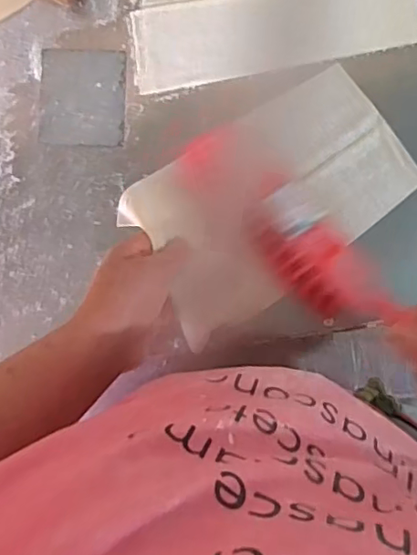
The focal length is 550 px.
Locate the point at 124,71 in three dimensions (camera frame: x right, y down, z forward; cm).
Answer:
(-7.4, -18.2, 47.7)

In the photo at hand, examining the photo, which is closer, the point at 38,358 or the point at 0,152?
the point at 38,358

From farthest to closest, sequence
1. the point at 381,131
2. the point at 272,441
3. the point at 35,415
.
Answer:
the point at 381,131
the point at 35,415
the point at 272,441

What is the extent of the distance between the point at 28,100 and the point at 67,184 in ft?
0.271

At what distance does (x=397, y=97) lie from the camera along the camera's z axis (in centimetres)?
45.9

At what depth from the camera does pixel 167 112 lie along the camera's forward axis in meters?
0.475

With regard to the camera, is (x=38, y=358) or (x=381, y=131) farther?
(x=381, y=131)

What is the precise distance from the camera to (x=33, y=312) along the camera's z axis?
490 mm

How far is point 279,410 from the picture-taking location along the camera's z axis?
30.9 centimetres

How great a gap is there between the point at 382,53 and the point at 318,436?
0.337 m

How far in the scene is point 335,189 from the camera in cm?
46.1

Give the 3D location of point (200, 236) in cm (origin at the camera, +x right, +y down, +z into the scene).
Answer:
(-0.6, -3.5, 45.8)

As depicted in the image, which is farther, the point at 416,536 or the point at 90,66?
the point at 90,66

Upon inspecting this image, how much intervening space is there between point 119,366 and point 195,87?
24.4 cm

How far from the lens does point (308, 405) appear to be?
0.319m

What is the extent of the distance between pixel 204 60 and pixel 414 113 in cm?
19.1

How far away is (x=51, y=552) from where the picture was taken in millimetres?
195

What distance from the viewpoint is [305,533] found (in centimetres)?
20.9

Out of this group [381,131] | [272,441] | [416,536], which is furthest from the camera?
[381,131]

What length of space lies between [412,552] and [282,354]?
11.16 inches

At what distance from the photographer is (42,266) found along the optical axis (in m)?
0.488

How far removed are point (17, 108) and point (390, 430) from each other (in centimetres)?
39.6

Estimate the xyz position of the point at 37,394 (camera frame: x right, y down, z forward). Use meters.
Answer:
(-0.104, 0.070, 0.363)
